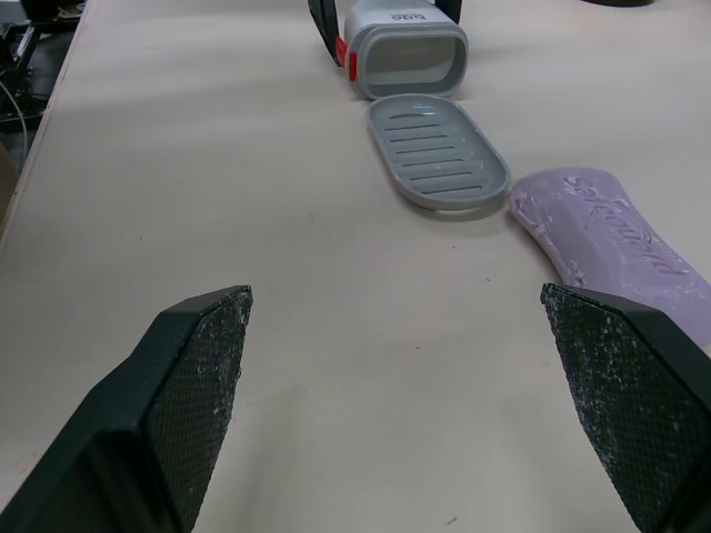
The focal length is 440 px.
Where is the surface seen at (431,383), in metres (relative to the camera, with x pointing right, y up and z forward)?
(0.022, -0.035, 0.132)

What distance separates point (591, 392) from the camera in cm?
8.4

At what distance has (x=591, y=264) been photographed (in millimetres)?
149

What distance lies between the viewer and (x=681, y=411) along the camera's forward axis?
2.42 inches

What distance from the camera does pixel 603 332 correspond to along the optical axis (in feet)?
0.26

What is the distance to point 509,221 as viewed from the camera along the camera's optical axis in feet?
0.63

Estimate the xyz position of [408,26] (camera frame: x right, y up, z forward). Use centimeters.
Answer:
(2.8, 13.3, 23.8)

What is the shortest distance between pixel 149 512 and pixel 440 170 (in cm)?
18.7

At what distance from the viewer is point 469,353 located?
0.459ft

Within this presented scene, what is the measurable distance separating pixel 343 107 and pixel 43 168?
0.16 meters

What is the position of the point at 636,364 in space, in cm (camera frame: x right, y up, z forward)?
(4.6, -1.6, 7.1)

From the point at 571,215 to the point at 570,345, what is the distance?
0.281 feet

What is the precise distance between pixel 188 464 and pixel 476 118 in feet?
0.81

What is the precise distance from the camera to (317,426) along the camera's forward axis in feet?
0.40

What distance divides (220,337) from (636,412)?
0.243ft

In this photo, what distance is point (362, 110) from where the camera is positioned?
0.26 metres

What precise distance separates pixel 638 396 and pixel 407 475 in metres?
0.07

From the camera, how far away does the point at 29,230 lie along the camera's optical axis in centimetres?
18.2

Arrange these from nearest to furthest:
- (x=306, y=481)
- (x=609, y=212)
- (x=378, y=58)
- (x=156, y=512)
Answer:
(x=156, y=512)
(x=306, y=481)
(x=609, y=212)
(x=378, y=58)

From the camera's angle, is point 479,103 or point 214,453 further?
point 479,103

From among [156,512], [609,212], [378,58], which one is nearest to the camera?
[156,512]

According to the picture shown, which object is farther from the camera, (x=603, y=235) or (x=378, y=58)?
(x=378, y=58)

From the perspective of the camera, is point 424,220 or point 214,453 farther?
point 424,220
